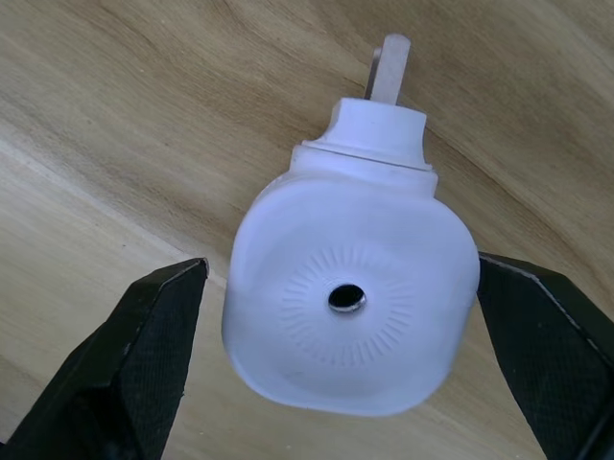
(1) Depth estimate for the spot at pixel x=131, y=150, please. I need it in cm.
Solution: Around 11.7 centimetres.
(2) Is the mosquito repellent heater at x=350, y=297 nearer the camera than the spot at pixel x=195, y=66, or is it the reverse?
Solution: The mosquito repellent heater at x=350, y=297 is nearer.
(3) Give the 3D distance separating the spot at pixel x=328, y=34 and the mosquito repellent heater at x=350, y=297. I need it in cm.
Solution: 7.3 centimetres or so.
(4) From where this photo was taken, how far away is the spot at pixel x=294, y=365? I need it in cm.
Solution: About 8.6 centimetres.
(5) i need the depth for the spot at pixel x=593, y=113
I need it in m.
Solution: Close to 0.110 metres.
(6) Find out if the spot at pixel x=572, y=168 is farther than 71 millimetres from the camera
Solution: yep
